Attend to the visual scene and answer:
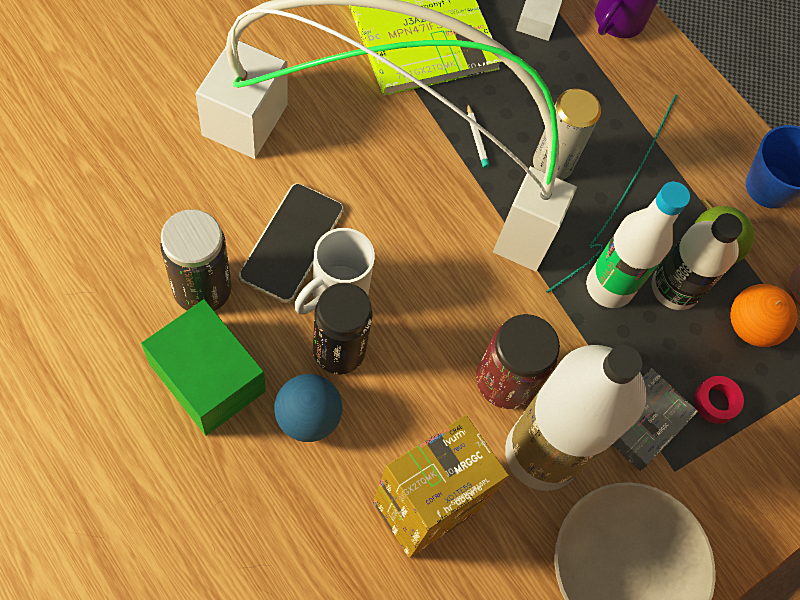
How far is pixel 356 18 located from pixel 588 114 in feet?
1.182

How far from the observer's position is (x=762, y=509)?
1.162m

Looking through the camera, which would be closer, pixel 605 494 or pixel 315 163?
pixel 605 494

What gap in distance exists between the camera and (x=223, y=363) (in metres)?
1.092

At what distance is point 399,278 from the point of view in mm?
1229

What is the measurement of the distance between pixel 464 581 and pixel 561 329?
0.319 metres

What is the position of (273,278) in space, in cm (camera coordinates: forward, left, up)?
(120.4, 14.8, 2.5)

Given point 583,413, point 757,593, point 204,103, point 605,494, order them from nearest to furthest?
point 583,413 → point 605,494 → point 204,103 → point 757,593

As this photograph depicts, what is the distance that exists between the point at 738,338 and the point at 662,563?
29.6cm

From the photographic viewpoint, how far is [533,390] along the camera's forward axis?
44.14 inches

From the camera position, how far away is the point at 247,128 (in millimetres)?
1211

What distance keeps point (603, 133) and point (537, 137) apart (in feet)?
0.291

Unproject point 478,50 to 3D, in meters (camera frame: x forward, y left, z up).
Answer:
(1.346, -0.103, 0.327)

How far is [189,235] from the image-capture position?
1.069 m

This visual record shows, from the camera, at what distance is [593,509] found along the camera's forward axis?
3.665 feet

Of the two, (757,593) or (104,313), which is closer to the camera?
(104,313)

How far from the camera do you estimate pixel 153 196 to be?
48.80 inches
